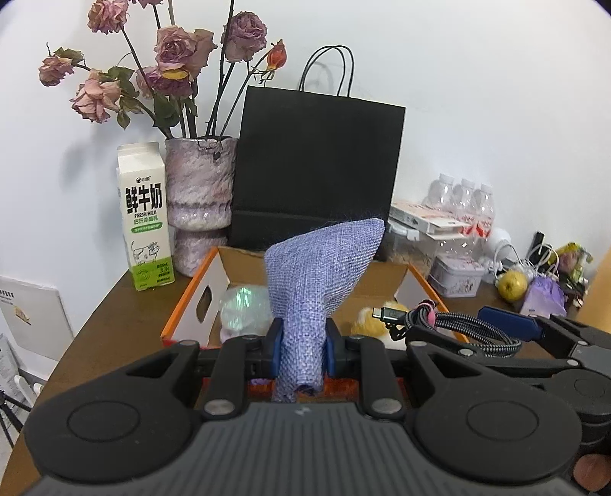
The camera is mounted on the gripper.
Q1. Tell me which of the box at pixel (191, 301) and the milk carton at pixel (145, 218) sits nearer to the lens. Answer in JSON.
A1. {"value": "box"}

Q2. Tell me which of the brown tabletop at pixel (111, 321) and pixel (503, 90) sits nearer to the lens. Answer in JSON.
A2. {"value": "brown tabletop at pixel (111, 321)"}

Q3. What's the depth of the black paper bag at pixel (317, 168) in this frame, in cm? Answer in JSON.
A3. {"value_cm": 42.3}

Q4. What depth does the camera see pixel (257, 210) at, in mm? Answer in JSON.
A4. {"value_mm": 444}

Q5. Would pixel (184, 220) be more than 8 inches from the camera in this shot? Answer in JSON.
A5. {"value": true}

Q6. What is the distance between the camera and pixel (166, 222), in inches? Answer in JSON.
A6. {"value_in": 16.0}

